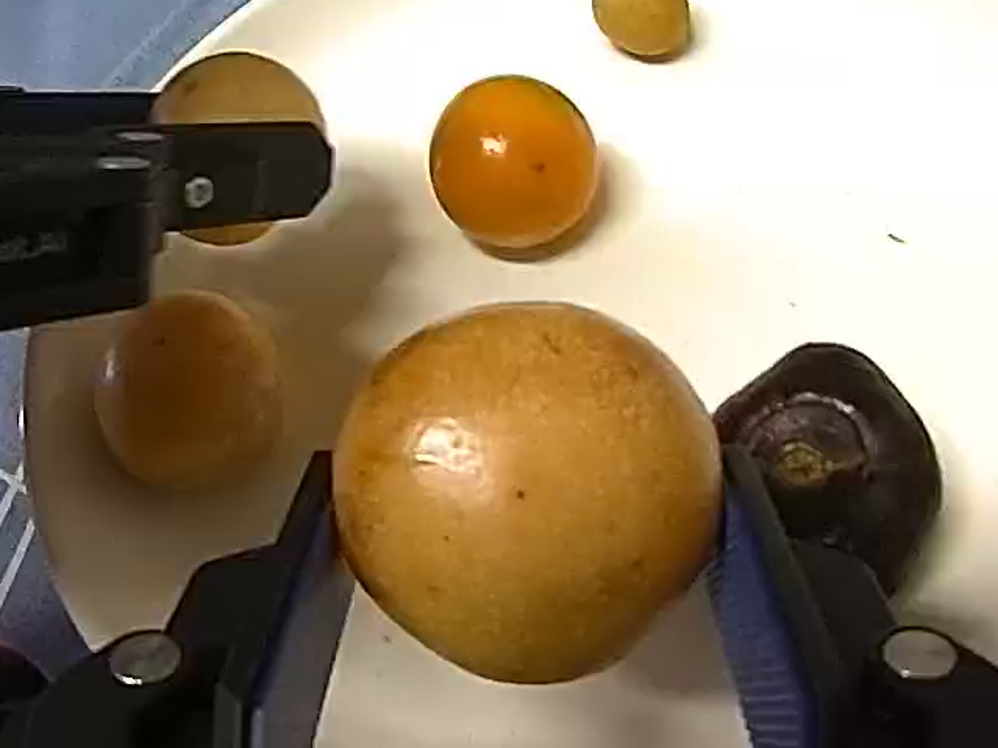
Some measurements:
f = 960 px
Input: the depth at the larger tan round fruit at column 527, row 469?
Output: 9.6 centimeters
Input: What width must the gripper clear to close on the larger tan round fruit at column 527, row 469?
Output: 4.2 centimeters
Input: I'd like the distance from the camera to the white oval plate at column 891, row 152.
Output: 21.9 centimeters
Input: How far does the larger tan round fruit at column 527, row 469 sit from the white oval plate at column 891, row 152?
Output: 15.6 centimeters
